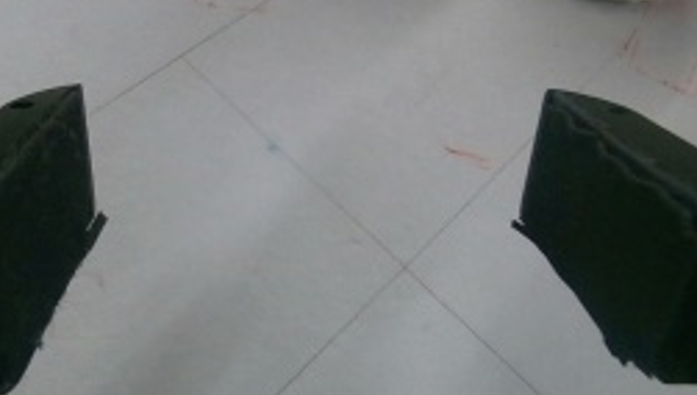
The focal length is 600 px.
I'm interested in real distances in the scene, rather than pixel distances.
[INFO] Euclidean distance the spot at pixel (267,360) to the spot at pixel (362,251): 38 mm
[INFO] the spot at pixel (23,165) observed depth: 78 mm
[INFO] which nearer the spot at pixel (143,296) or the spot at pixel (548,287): the spot at pixel (143,296)
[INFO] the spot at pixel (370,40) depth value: 198 mm
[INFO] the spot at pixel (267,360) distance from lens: 145 mm
